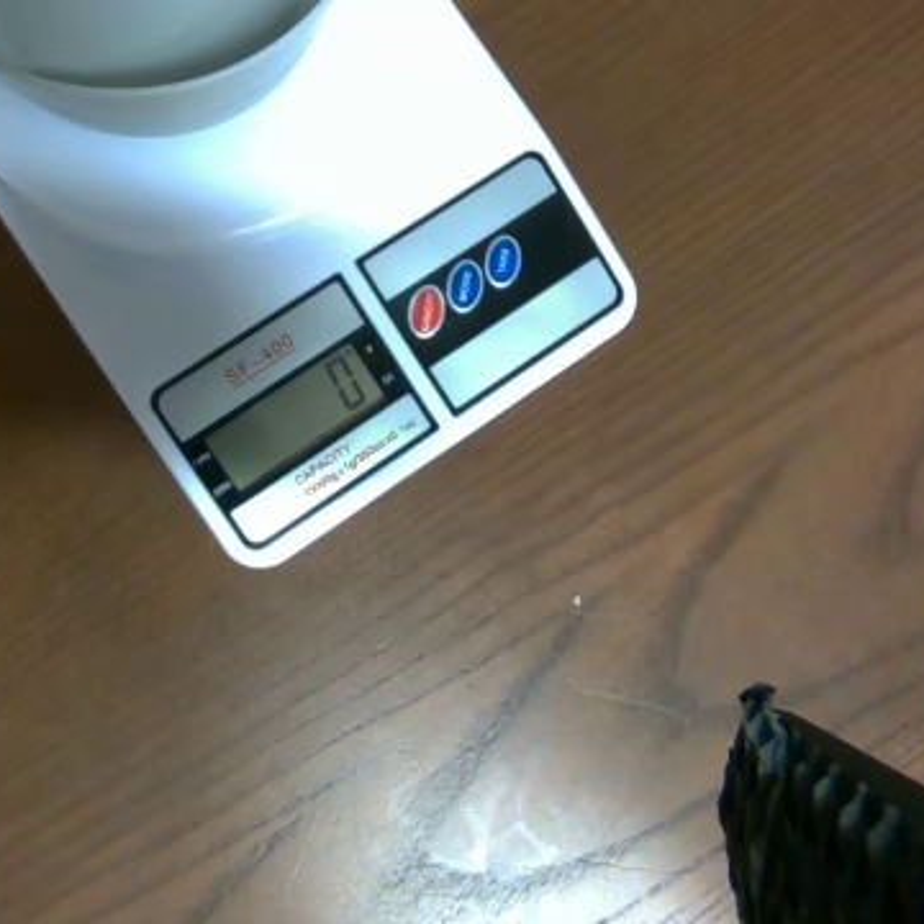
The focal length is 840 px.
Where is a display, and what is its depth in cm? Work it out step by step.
Position in the image: (332, 388)
Endpoints: (221, 466), (367, 370)
Apparent span = sqrt((367 - 221)^2 + (466 - 370)^2) = 175 px
Actual span: about 5.2 cm
Depth = focal length * actual span / apparent span = 840 * 5.2 / 175 = 25.0 cm
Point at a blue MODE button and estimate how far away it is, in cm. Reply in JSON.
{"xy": [504, 257], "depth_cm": 25.5}
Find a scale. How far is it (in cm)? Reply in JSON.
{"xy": [327, 260], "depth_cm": 24.7}
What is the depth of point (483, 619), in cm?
26.3
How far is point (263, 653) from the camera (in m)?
0.257
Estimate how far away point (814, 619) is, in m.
0.271
